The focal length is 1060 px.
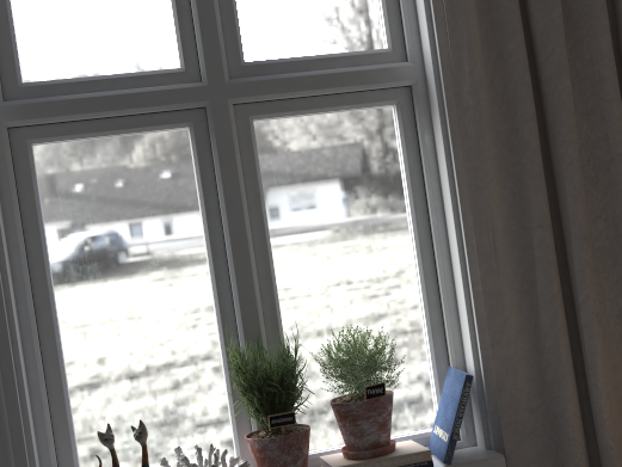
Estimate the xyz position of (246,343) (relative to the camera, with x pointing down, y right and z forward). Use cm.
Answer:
(26, -15, 253)

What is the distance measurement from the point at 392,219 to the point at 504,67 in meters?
0.48

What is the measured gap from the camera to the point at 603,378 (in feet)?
8.07

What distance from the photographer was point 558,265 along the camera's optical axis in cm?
257

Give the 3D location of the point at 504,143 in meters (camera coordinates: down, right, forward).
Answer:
(-0.22, 0.47, 2.53)

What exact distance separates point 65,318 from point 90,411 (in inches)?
9.0

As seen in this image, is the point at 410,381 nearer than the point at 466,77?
No

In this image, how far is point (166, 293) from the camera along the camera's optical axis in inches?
102

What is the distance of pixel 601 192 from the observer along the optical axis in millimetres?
2547

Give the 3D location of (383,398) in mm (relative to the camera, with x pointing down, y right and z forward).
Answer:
(389, 172, 2485)

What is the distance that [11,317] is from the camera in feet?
7.91

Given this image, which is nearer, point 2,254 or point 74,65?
point 2,254

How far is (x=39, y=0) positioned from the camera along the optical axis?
2.56m

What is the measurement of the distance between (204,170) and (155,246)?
0.72 ft

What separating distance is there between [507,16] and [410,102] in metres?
0.34

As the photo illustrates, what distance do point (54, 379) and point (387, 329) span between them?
0.81 meters

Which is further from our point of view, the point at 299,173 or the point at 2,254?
the point at 299,173

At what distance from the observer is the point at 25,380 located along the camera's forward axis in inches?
96.4

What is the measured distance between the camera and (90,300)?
2.56 metres

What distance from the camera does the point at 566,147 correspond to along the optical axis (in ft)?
8.14

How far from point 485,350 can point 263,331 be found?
0.55m
